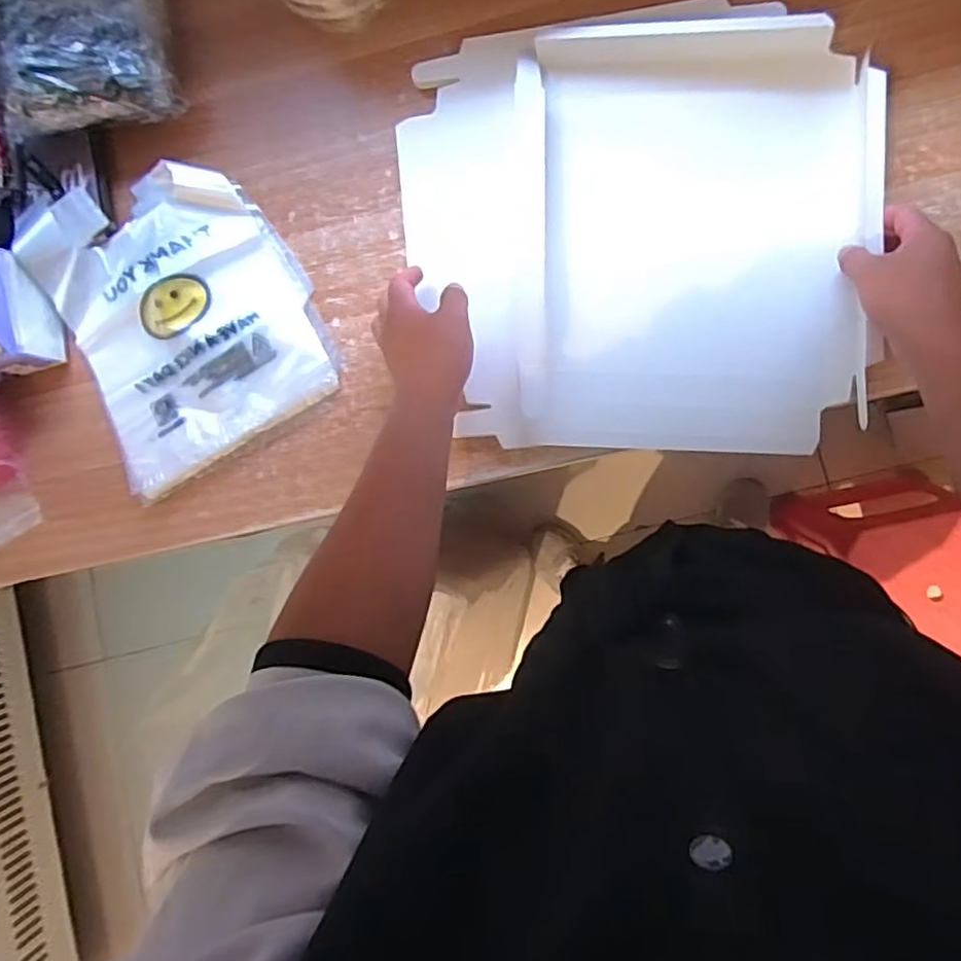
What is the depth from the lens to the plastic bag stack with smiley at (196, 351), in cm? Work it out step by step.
Edges: (75, 187), (214, 464)
Actual span across the view: about 28.1 cm
Span in the image = sqrt((214 - 75)^2 + (464 - 187)^2) = 310 px
Focal length: about 640 px
Distance from the camera = focal length * actual span / span in the image = 640 * 28.1 / 310 = 58.0 cm
